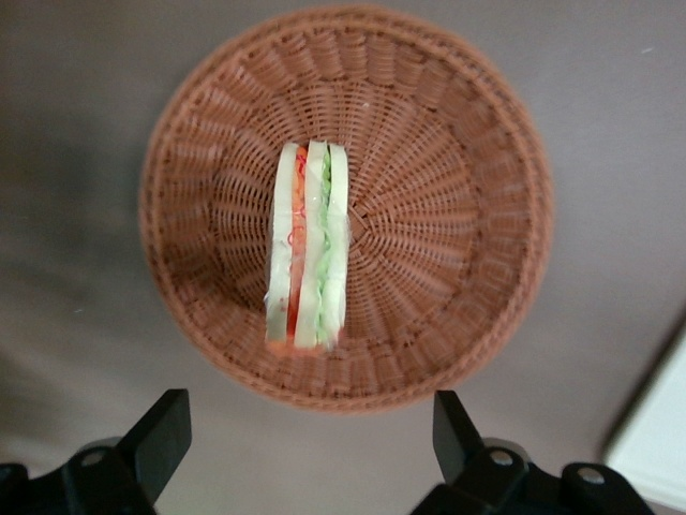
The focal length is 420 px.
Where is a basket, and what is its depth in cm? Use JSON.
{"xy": [482, 129], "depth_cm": 29.0}
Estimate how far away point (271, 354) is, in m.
0.350
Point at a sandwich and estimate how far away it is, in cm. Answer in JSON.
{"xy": [309, 247], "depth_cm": 26.0}
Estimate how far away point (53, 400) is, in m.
0.411
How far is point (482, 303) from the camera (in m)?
0.326
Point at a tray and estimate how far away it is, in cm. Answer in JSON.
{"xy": [656, 430], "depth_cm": 38.8}
